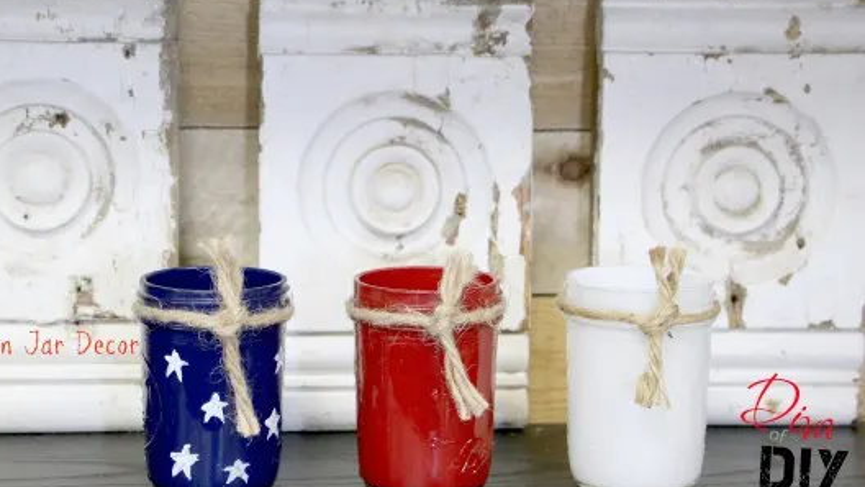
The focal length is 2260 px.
Depth reading at point (529, 82)? Answer in a sentence.
Answer: Point (529, 82) has a depth from the camera of 1086 mm.
Depth estimate for the carved circular medallion near (390, 174), please. Answer in a sentence.
Answer: The z-distance from the camera to the carved circular medallion near (390, 174) is 1087 mm.
Find the real distance, not the image one, between the painted mason jar near (638, 377) and the red mason jar near (420, 391). Answer in a sentence.
Answer: The direct distance between the painted mason jar near (638, 377) and the red mason jar near (420, 391) works out to 95 mm.
Find the distance between the blue mason jar near (205, 391) and the carved circular medallion near (390, 174). Answer in a sentence.
Answer: In the real scene, the blue mason jar near (205, 391) and the carved circular medallion near (390, 174) are separated by 171 mm, point to point.
What's the depth of the red mason jar near (420, 391) in this frame? Answer in a sentence.
Answer: The depth at the red mason jar near (420, 391) is 978 mm.
Determine whether the blue mason jar near (205, 391) is positioned at a distance of less than 450 mm from the camera. Answer yes or no.
Answer: no
